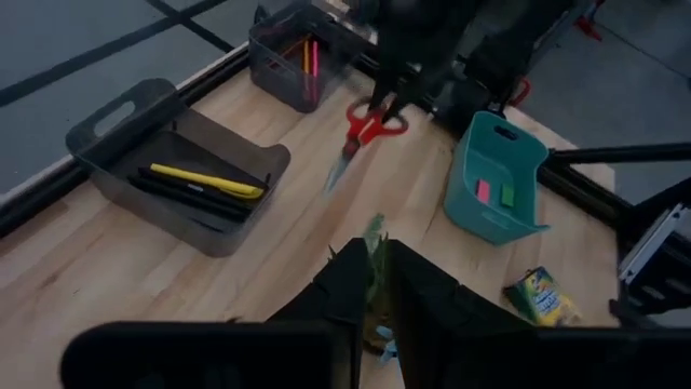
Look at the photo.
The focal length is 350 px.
The depth of the surface at x=625, y=109 is 2.887 m.
The distance from the camera to the surface at x=71, y=48 is 1.541 m.
The distance from the camera to the surface at x=423, y=363 is 0.072 m.
The camera is separated from the surface at x=275, y=117 by 0.544 m.
